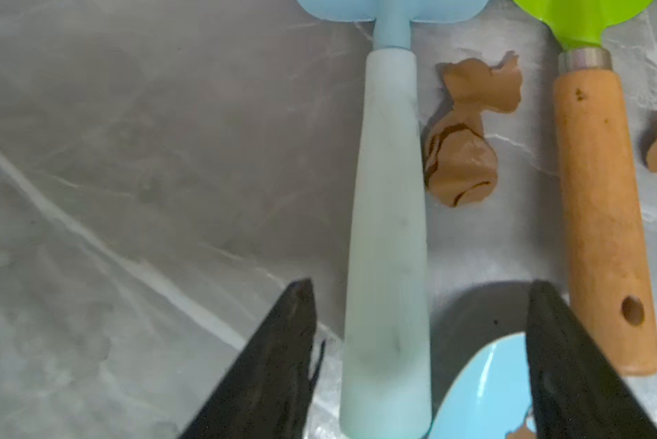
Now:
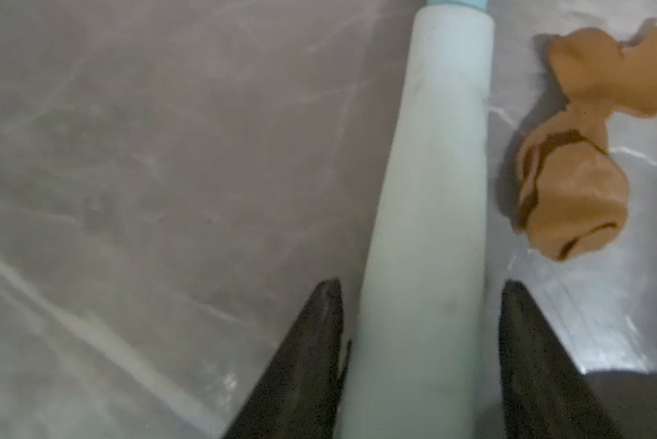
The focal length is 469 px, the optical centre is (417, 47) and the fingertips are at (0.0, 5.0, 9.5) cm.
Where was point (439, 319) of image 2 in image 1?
[399, 229]
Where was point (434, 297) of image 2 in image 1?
[395, 217]
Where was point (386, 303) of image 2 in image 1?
[366, 222]
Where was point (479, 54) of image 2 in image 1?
[409, 78]
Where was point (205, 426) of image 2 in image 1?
[220, 333]
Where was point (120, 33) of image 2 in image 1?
[165, 71]
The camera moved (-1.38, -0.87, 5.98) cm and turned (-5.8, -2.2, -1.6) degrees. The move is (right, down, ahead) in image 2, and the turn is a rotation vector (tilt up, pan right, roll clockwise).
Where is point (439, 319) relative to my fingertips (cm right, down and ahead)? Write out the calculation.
Same point in image 1: (399, 229)
Lens distortion: small
Without the rotation = (399, 229) rotated by (5.8, 2.2, 1.6) degrees = (413, 176)
Parallax in y = 176 - 319 = -143 px
Pixels from centre = 176 - 47 = 129 px
Depth = (focal length · move down - pixels from centre · move ahead) / parallax = (469 · (-0.87) - 129 · 5.98) / (-143) = (-408.03 - 771.42) / (-143) = -1179.45 / (-143) = 8.2 cm
Right of the camera ≈ 0.4 cm
Down from the camera ≈ 4.5 cm
Offset = (right, down, depth) - fingertips = (0.4, 4.5, 8.2) - (0.0, 5.0, 9.5) = (0.4, -0.5, -1.3) cm
Between the fingers? maybe
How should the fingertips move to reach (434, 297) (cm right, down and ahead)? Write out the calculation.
Same point in image 1: (395, 217)
Lens distortion: small
Without the rotation = (395, 217) rotated by (5.8, 2.2, 1.6) degrees = (409, 164)
Parallax in y = 164 - 297 = -133 px
Pixels from centre = 164 - 47 = 117 px
Depth = (focal length · move down - pixels from centre · move ahead) / parallax = (469 · (-0.87) - 117 · 5.98) / (-133) = (-408.03 - 699.66) / (-133) = -1107.69 / (-133) = 8.3 cm
Right of the camera ≈ 0.3 cm
Down from the camera ≈ 4.2 cm
Offset = (right, down, depth) - fingertips = (0.3, 4.2, 8.3) - (0.0, 5.0, 9.5) = (0.3, -0.8, -1.2) cm
Between the fingers? maybe
